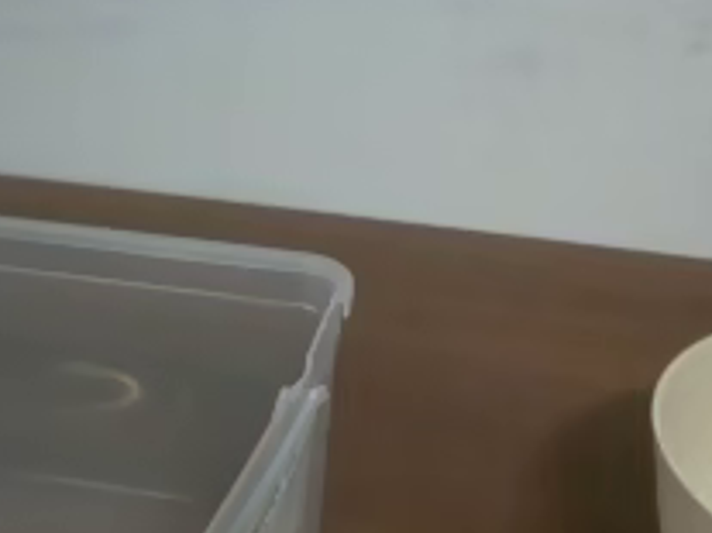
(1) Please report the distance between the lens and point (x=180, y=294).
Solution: 0.362 metres
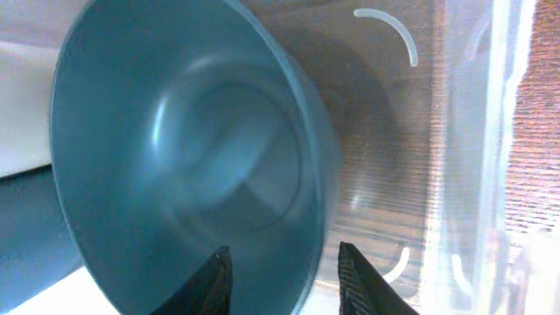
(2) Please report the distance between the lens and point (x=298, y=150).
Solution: 0.148 metres
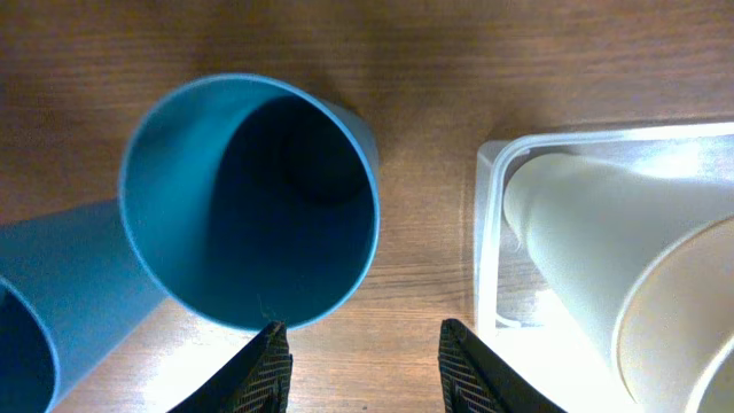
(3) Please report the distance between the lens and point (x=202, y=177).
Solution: 0.173 metres
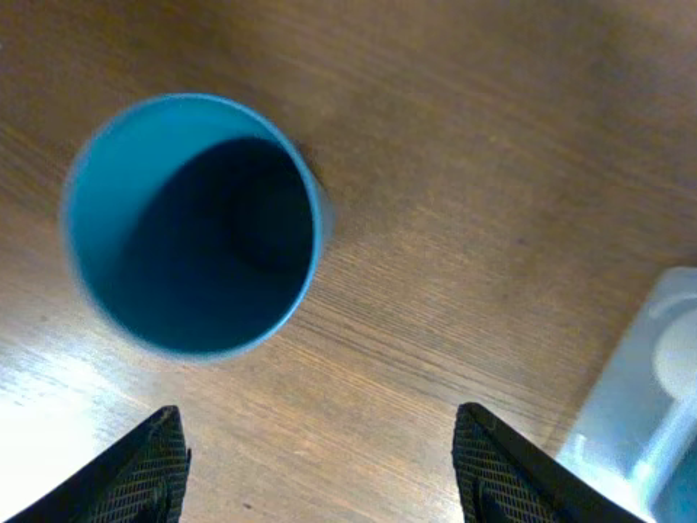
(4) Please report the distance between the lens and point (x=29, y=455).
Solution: 0.357 metres
